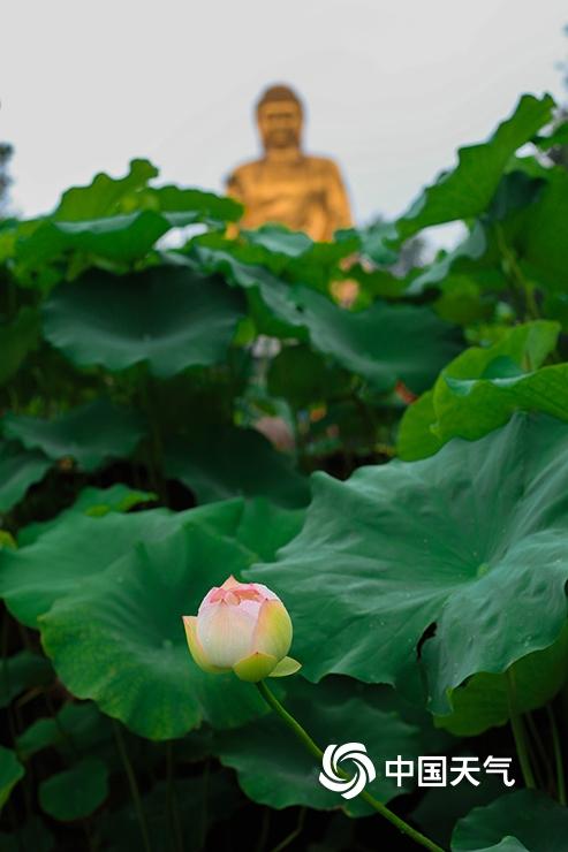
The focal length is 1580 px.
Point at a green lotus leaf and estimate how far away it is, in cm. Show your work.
Pixel: (341, 328)
Opposite edges: (196, 259), (445, 363)
Size in pixels = sqrt((445 - 196)^2 + (363 - 259)^2) = 270 px
Actual size: about 41.5 cm
Distance = focal length * actual size / size in pixels = 1580 * 41.5 / 270 = 242.9 cm
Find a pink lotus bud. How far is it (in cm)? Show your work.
Pixel: (241, 632)
Opposite edges: (184, 615), (298, 663)
Size in pixels = sqrt((298 - 184)^2 + (663 - 615)^2) = 124 px
Actual size: about 10.5 cm
Distance = focal length * actual size / size in pixels = 1580 * 10.5 / 124 = 133.8 cm
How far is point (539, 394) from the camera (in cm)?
162.5
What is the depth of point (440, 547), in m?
1.623
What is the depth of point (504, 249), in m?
2.344
